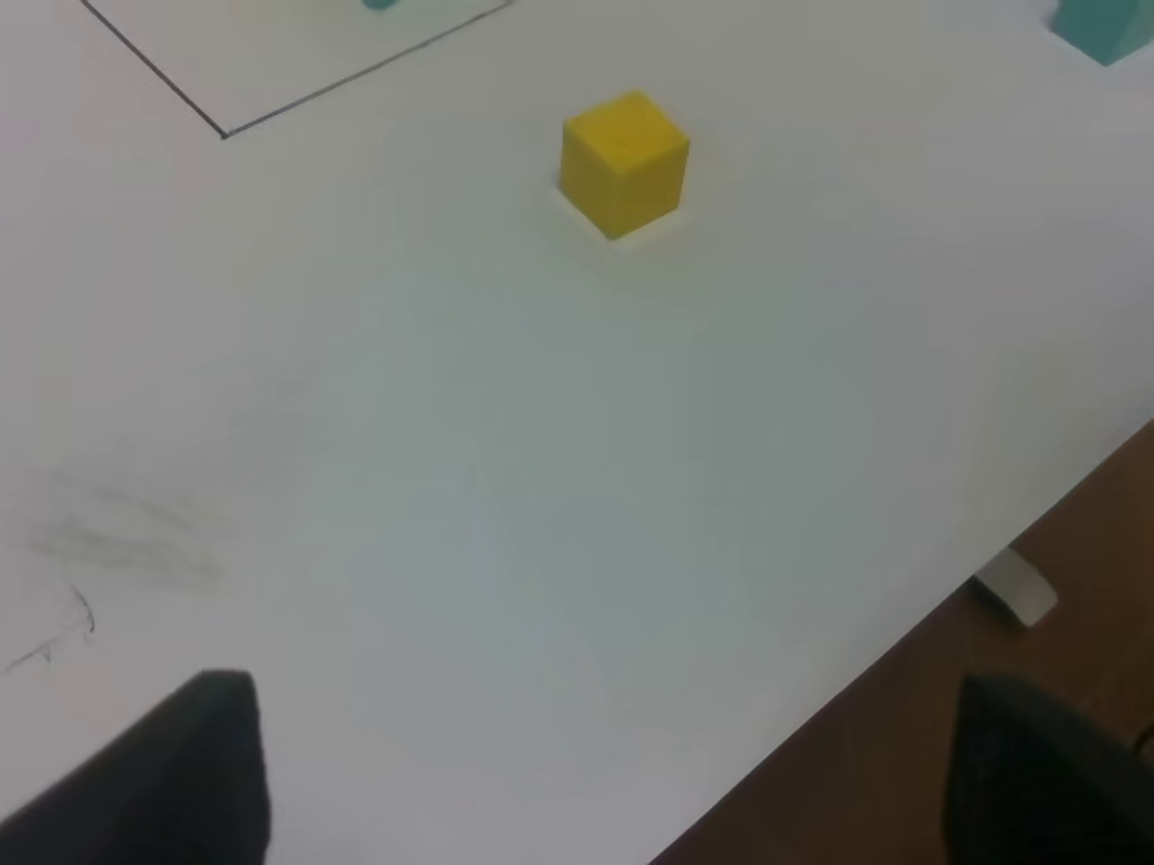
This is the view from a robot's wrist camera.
I'd like to know the width of the yellow cube seen at column 622, row 166. About 59 millimetres.
